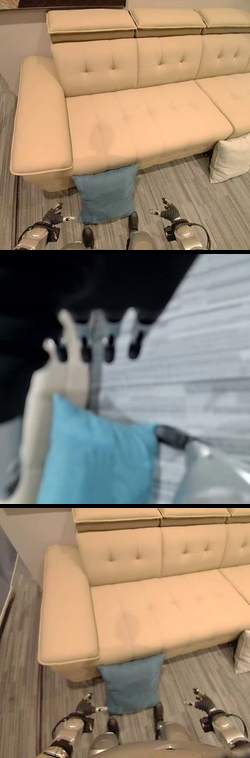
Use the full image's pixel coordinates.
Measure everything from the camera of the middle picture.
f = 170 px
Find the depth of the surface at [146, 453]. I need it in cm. Approximately 49.0 cm.
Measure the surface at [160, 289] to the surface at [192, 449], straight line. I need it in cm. Approximately 41.6 cm.
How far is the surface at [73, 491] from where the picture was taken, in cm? Approximately 32.4 cm.
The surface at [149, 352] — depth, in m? Approximately 0.706 m.
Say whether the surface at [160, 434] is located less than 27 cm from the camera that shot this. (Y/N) N.
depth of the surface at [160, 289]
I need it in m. Approximately 0.078 m.
